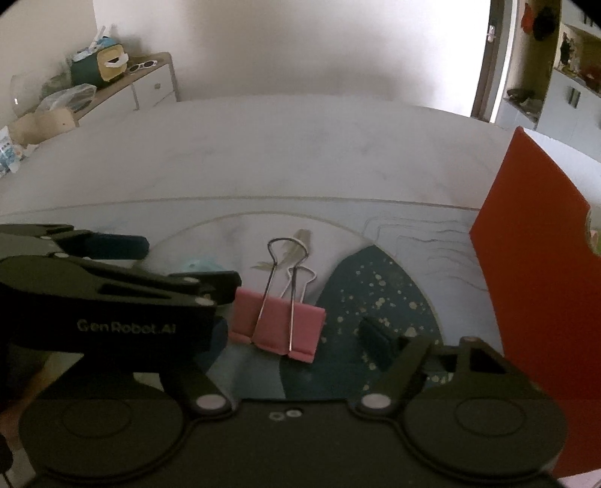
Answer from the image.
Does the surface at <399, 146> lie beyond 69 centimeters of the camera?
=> no
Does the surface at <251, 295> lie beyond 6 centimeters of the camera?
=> yes
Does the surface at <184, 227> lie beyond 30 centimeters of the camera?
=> no
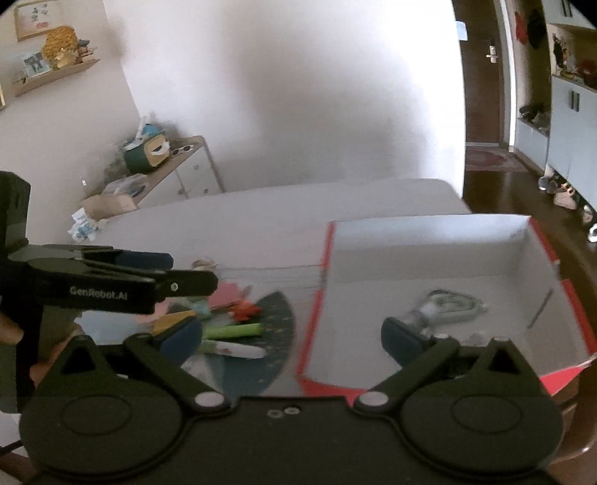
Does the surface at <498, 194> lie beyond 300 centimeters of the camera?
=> no
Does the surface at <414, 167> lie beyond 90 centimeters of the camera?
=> yes
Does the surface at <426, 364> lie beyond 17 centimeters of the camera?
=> no
